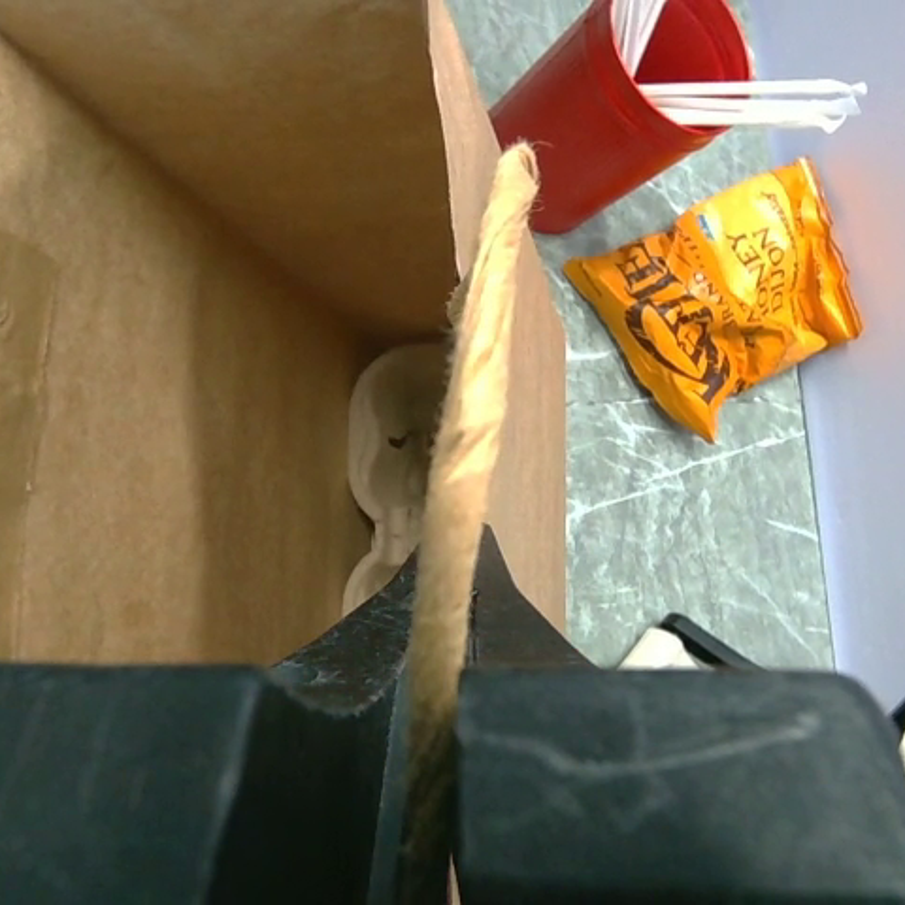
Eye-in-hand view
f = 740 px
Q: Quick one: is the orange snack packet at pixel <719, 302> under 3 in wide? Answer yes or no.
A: no
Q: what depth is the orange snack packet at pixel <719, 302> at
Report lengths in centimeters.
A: about 54.2 cm
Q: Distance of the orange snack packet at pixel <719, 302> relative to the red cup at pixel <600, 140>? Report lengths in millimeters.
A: about 167 mm
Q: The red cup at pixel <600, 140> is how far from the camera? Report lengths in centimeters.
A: about 43.4 cm
